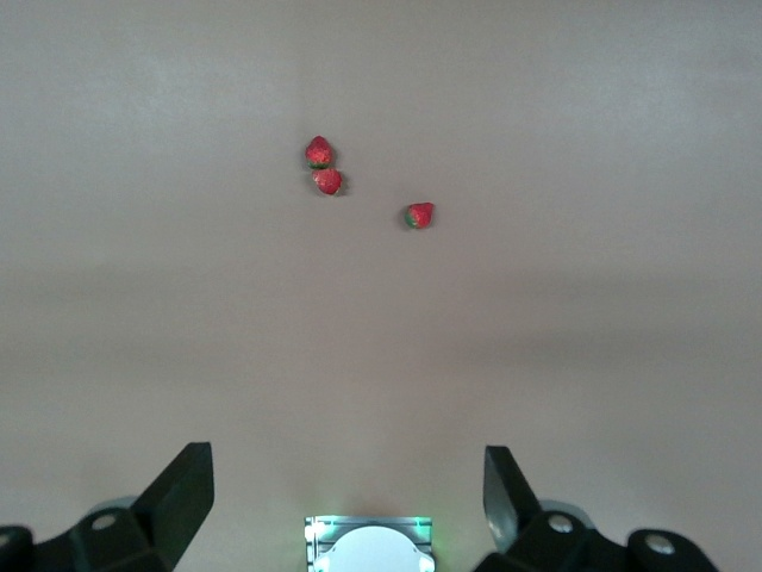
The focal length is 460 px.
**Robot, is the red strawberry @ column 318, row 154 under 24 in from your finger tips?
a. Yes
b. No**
a.

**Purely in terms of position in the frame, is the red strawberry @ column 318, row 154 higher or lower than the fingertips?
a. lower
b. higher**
b.

